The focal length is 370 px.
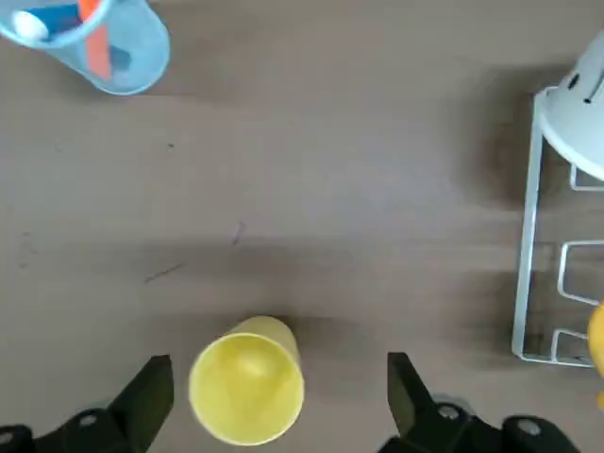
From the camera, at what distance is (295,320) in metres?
0.319

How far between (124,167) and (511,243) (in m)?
0.342

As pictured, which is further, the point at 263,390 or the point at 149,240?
the point at 149,240

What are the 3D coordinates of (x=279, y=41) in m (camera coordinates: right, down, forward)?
(-0.020, -0.161, 0.312)

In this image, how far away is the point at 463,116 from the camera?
12.10 inches

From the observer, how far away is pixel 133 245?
323 mm

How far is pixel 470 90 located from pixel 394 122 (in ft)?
0.225

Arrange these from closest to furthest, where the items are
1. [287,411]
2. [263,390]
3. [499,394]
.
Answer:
[287,411], [263,390], [499,394]

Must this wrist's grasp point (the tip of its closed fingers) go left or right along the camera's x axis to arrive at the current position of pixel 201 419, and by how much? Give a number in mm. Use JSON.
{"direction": "left", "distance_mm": 58}

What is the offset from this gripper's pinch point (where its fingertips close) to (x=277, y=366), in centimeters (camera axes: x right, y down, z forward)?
(-1.3, 6.4, 15.8)

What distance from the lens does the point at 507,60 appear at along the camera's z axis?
30.4cm

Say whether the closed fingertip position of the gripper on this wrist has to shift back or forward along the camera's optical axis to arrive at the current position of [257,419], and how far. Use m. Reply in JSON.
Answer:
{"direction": "forward", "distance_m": 0.098}

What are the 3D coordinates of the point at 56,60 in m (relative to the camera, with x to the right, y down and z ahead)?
(-0.218, -0.148, 0.320)

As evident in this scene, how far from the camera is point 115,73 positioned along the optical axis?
0.921ft

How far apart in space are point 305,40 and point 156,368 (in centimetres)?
28.4

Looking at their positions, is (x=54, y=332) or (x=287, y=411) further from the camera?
(x=54, y=332)

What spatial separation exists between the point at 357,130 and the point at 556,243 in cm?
19.2

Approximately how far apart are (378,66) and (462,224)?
0.152 m

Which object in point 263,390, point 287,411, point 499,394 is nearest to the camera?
point 287,411

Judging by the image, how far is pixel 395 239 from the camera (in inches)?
12.33

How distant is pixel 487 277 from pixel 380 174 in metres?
0.127

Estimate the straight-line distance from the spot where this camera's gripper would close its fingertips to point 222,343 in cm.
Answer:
12.9

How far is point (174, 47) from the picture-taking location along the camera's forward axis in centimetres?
31.6

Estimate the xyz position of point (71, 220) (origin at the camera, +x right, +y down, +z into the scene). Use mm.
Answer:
(-207, -7, 324)

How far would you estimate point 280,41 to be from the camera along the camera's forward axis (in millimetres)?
312

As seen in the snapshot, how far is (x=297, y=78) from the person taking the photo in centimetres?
31.2
